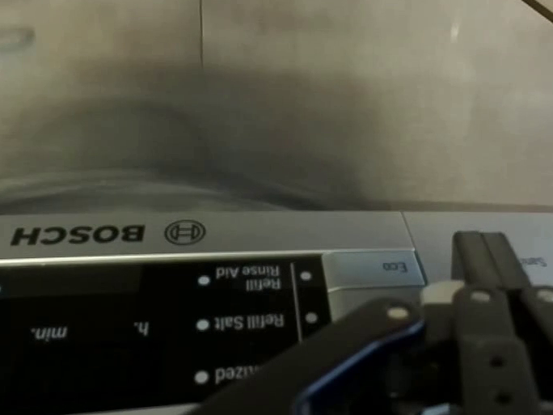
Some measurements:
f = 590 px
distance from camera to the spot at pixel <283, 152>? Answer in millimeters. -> I'd say 266 millimeters.
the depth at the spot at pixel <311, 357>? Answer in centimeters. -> 10.6 centimeters, roughly.
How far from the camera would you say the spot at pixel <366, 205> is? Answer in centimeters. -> About 23.1 centimeters from the camera.
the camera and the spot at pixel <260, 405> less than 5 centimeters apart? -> No.
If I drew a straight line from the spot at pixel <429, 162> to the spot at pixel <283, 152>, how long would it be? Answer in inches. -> They're about 2.6 inches apart.
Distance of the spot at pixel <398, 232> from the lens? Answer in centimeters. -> 19.2 centimeters.
